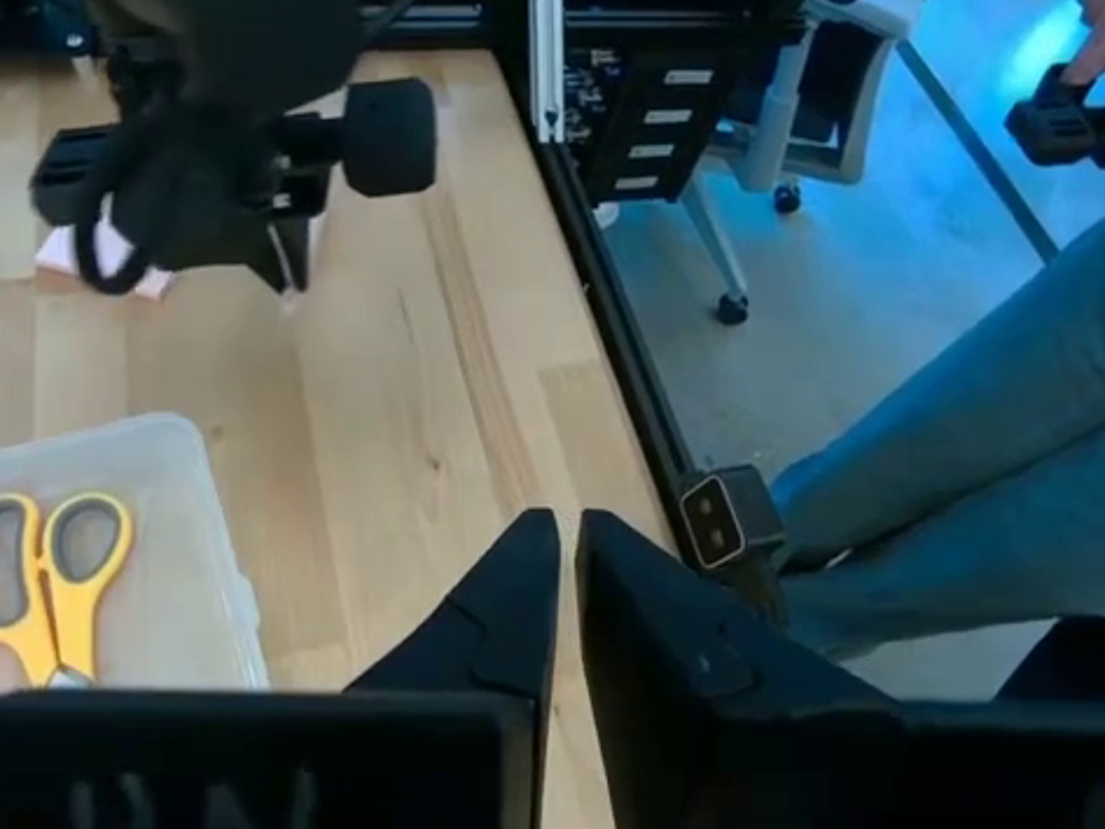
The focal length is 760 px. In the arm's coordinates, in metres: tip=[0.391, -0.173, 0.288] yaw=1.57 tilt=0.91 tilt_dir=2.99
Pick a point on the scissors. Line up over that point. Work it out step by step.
Scissors: pixel (47, 631)
Going straight down, the gripper lands at: (407, 776)
Gap right in the image ≈ -0.169 m
Gap up in the image ≈ 0.054 m
Image right, in the arm's axes = (cos(yaw), sin(yaw)) = (cos(1.57), sin(1.57)) = (0.001, 1.000)
Image up, in the arm's axes = (-sin(yaw), cos(yaw)) = (-1.000, 0.001)
Move = gap right × image right + gap up × image up = -0.169 × (0.001, 1.000) + 0.054 × (-1.000, 0.001) = (-0.054, -0.169) m
New position = tip + move = (0.391, -0.173) + (-0.054, -0.169) = (0.337, -0.342) m
Distance to move = √((-0.054)² + (-0.169)²) = 0.177 m
Lined up before the move (within 0.02 m)? 0.177 ≥ 0.02, so no
